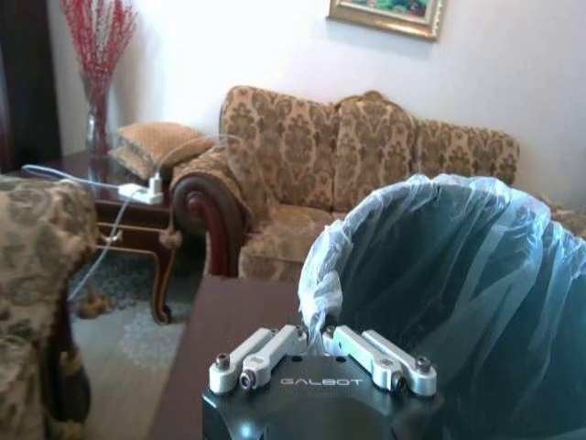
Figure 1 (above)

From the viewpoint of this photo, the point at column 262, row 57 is 2.1m away.
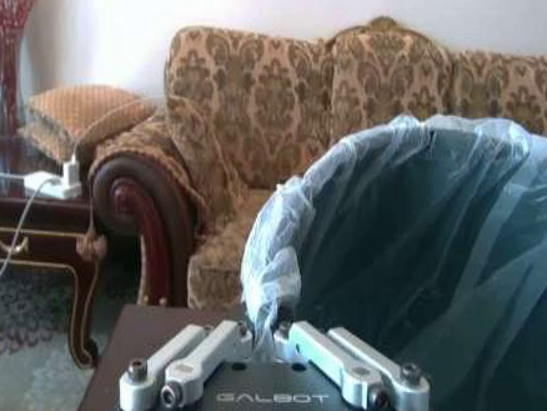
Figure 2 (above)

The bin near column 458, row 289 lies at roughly 0.3m from the camera.
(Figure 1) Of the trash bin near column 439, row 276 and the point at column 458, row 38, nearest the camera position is the trash bin near column 439, row 276.
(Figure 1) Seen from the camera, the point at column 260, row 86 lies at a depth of 2.1m.
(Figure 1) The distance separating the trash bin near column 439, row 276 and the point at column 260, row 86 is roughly 2.1m.
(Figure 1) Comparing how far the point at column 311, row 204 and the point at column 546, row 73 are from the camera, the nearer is the point at column 311, row 204.
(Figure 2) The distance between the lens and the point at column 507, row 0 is 2.1m.
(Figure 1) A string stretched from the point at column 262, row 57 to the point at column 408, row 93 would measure 1.1m.
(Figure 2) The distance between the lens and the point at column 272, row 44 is 1.8m.
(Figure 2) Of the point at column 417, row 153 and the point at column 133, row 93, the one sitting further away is the point at column 133, row 93.
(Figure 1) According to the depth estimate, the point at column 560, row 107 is 2.3m from the camera.
